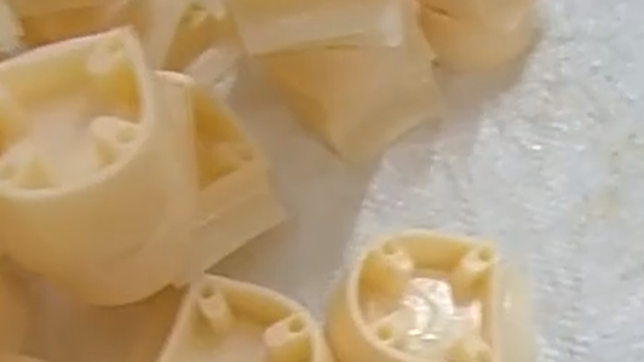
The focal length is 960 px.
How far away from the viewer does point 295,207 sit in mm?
328

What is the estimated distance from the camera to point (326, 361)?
0.906 feet

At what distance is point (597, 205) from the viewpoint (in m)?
0.321

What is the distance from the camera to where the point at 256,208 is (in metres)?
0.306

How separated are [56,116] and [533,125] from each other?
6.67 inches

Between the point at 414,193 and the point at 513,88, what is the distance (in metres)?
0.058

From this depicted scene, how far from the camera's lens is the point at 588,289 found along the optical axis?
30.4 cm

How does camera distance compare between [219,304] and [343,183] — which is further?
[343,183]

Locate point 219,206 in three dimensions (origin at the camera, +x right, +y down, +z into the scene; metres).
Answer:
(-0.031, 0.008, 0.299)

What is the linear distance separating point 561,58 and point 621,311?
103 mm

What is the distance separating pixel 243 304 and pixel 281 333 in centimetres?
1.9

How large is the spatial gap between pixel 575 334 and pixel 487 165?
67 millimetres

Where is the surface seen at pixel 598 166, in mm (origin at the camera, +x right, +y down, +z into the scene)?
(96, -5, 329)

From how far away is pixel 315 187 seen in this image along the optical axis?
331 millimetres

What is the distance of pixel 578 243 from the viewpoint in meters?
0.313

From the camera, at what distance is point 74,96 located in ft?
0.798

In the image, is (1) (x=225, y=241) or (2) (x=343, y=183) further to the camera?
(2) (x=343, y=183)

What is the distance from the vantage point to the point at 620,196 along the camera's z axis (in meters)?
0.323

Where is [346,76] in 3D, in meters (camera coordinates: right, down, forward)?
(0.008, -0.033, 0.309)

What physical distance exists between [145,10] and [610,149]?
0.167 meters
